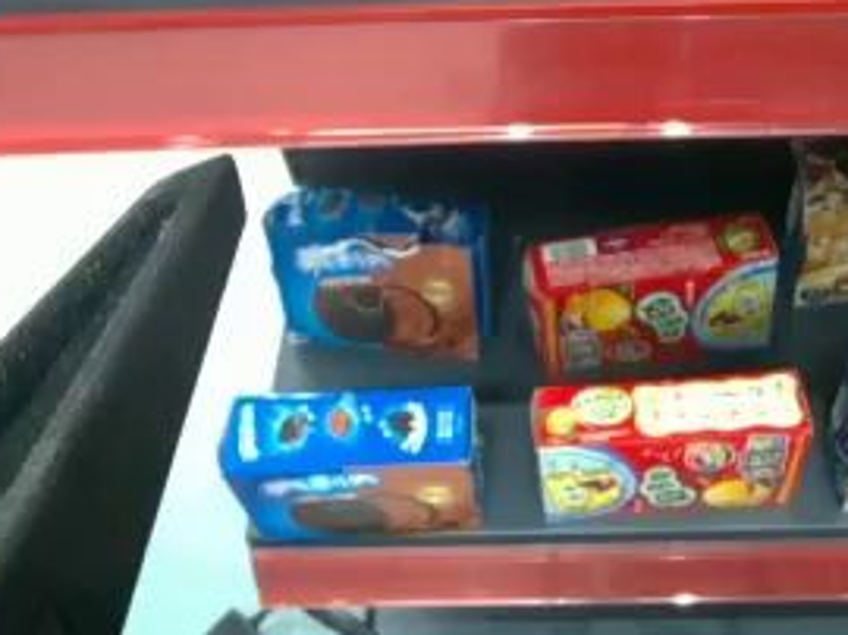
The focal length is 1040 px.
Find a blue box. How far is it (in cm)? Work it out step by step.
Position in the image: (347, 463)
Edges: (224, 469), (475, 460)
Apparent span = √((475 - 224)² + (469 - 460)²) = 251 px
True span ≈ 13.4 cm
Depth = focal length · true span / apparent span = 1040 · 13.4 / 251 = 55.5 cm
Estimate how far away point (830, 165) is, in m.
0.59
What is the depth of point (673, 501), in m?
0.61
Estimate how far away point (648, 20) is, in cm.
28.8
